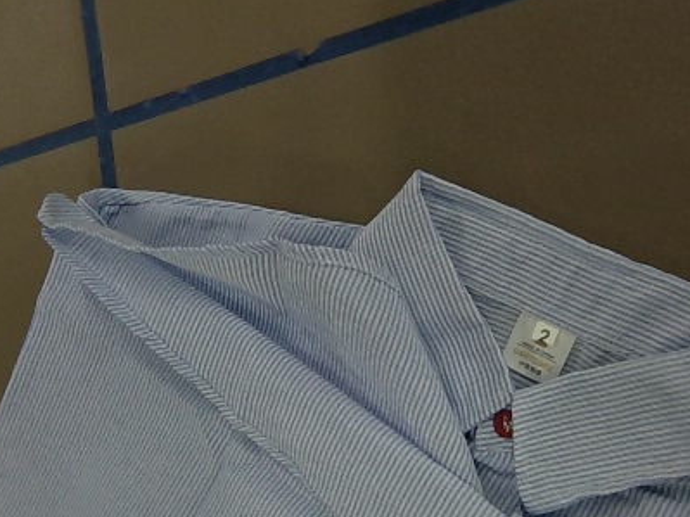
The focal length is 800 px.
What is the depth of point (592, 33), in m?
0.322
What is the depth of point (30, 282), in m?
0.461
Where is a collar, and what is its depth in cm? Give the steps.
Position in the image: (668, 391)
Edge pixels: (515, 463), (604, 249)
Size in pixels = √((604 - 515)² + (463 - 249)²) = 232 px
True size ≈ 9.4 cm
Distance from the camera = focal length × true size / size in pixels = 800 × 9.4 / 232 = 32.4 cm
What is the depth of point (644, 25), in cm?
31.4
